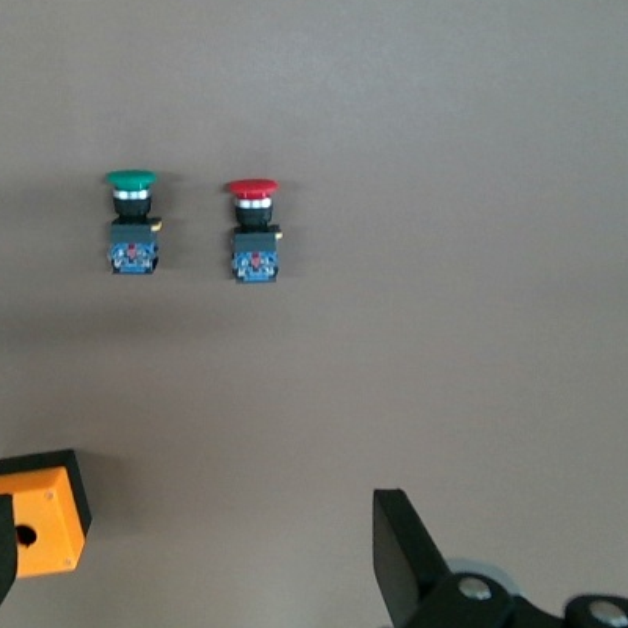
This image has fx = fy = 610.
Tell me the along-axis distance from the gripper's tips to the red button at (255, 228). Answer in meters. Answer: 0.319
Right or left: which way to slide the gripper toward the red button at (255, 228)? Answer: right
